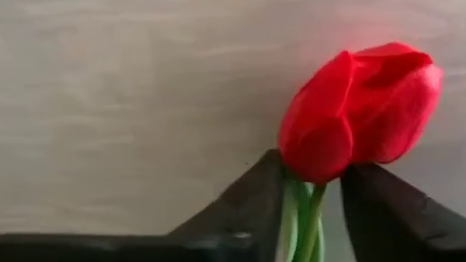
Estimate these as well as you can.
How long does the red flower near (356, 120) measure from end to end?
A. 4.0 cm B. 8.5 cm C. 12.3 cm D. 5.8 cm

A

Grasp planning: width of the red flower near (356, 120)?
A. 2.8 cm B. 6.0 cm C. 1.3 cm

A

